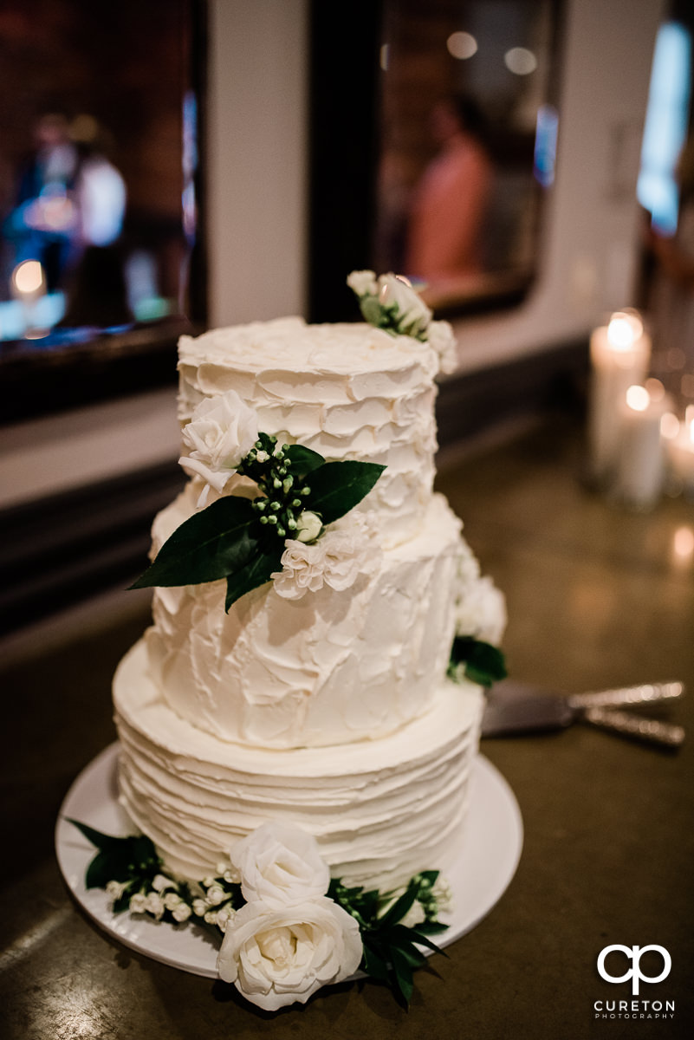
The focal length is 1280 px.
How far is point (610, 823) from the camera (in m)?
0.932
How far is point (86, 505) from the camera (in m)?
1.198
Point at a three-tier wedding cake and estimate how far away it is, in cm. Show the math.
Position in the image: (309, 604)
Edges: (330, 870), (351, 276)
Size in pixels = sqrt((351 - 330)**2 + (870 - 276)**2) = 594 px
Physical size ~ 36.4 cm
Distance from the camera = focal length * physical size / size in pixels = 1280 * 36.4 / 594 = 78.4 cm
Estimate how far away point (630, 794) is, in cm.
96.7
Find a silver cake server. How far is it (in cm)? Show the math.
Position in the image: (580, 707)
Edges: (484, 709), (682, 728)
Size in pixels = sqrt((682 - 484)**2 + (728 - 709)**2) = 199 px
Physical size ~ 16.3 cm
Distance from the camera = focal length * physical size / size in pixels = 1280 * 16.3 / 199 = 104.8 cm
